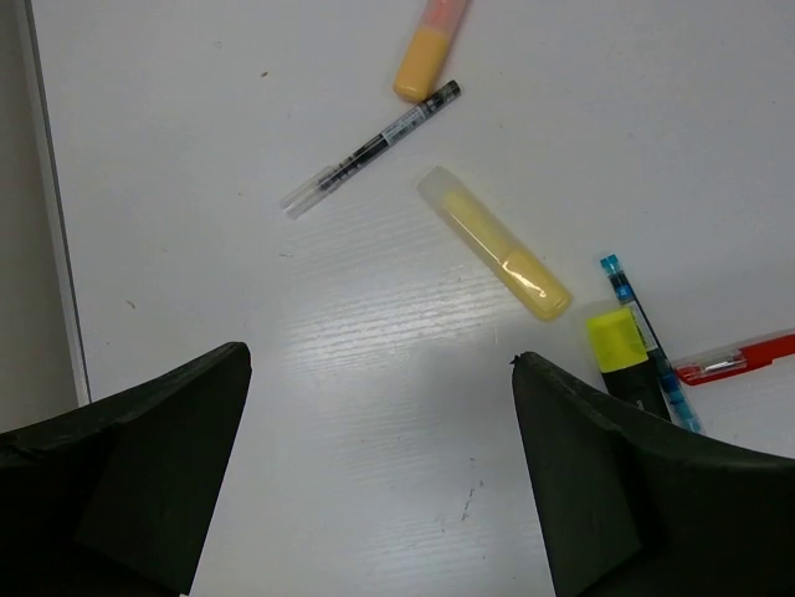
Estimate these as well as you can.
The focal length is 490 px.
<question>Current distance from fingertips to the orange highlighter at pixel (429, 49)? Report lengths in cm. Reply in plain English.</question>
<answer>The distance separating the orange highlighter at pixel (429, 49) from the fingertips is 24.0 cm.</answer>
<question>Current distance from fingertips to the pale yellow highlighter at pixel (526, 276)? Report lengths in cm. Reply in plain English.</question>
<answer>The distance separating the pale yellow highlighter at pixel (526, 276) from the fingertips is 16.5 cm.</answer>
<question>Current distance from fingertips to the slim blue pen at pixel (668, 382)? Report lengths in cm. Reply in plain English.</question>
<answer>The distance separating the slim blue pen at pixel (668, 382) from the fingertips is 20.7 cm.</answer>
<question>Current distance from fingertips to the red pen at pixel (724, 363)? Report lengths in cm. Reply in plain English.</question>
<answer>The distance separating the red pen at pixel (724, 363) from the fingertips is 22.8 cm.</answer>
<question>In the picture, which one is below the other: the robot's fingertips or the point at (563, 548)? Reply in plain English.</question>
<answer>In the picture, the point at (563, 548) is below the robot's fingertips.</answer>
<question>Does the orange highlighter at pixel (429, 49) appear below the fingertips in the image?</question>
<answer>No.</answer>
